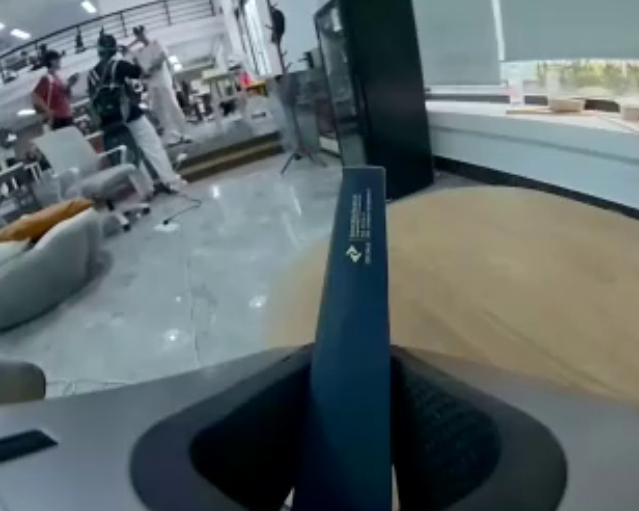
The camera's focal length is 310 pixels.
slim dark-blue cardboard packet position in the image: x=353, y=339
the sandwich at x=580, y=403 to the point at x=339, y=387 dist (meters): no sandwich in this image
